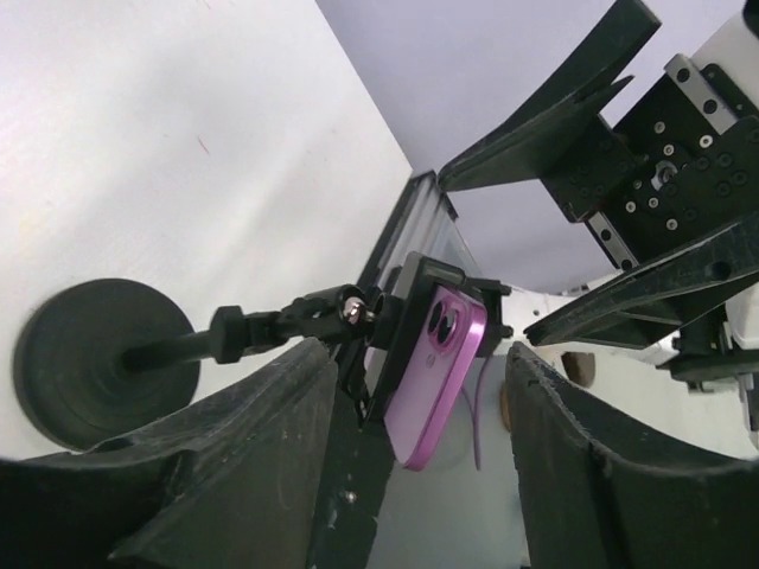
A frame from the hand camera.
**Question:** Measured only along the gripper's pointing direction, how far away from the fingertips is the purple phone seen at (425, 397)? Answer in a sentence.
**Answer:** Counting only the direction the gripper points, the purple phone seen at (425, 397) is ahead of the jaw tips by 1.4 centimeters.

**Question:** Is the purple phone seen at (425, 397) within 3 centimeters of the gripper's line of approach? Return a boolean.
**Answer:** False

